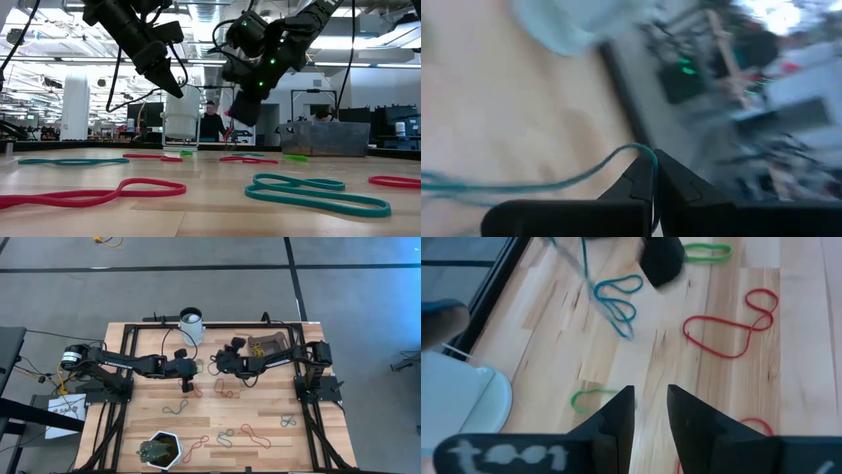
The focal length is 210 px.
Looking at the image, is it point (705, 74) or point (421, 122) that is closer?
point (421, 122)

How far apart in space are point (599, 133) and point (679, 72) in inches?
102.48

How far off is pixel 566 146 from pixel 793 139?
3.223m

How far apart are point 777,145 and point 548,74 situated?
3213 mm

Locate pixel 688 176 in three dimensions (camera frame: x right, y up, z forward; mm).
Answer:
(20, -19, 75)

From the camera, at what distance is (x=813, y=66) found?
2.452 meters

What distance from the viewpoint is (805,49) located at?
93.59 inches

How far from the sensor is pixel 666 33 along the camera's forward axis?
2.579 m

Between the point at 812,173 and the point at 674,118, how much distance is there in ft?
5.944

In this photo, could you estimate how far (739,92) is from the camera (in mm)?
2702

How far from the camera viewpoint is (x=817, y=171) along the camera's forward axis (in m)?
2.587

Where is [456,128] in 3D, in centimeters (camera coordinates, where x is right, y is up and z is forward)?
(-12.2, -0.5, 14.7)

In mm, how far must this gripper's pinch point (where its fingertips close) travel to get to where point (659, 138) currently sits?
2129

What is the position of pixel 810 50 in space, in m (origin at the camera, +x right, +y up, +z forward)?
(2.008, 0.786, 2.384)

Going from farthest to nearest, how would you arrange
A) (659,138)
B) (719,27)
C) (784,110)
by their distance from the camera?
(784,110) > (719,27) > (659,138)

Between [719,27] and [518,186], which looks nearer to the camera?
[518,186]

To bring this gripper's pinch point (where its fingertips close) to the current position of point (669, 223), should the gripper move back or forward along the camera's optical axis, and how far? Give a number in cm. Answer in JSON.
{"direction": "back", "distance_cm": 3.3}

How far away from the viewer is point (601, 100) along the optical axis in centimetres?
28.7

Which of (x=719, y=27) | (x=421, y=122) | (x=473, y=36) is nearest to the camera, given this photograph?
(x=421, y=122)

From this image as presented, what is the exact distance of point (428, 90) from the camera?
14.1 centimetres

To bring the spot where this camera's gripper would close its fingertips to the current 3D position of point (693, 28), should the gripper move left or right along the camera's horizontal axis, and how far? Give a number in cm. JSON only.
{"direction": "right", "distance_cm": 69.8}

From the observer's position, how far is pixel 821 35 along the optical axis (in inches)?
90.73

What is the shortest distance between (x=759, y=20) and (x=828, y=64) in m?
0.954

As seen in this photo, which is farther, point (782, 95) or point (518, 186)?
point (782, 95)

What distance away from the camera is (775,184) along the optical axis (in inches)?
107.97

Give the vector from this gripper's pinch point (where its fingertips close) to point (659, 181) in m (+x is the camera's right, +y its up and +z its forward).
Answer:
(0.000, -0.006, -0.023)

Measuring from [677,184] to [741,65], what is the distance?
2.905 metres
